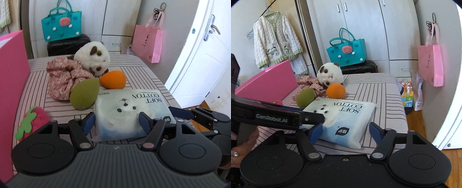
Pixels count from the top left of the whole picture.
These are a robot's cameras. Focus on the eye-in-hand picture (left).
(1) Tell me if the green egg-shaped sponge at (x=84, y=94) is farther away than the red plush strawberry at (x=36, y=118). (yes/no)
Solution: yes
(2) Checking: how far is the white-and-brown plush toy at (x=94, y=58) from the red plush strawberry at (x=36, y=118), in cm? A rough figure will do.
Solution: 15cm
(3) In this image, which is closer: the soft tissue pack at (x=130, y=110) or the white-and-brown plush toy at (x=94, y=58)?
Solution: the soft tissue pack
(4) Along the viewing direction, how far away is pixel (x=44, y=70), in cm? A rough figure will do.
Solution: 23cm
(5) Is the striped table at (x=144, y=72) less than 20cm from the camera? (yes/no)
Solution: no
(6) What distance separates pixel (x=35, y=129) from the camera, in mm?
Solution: 95mm
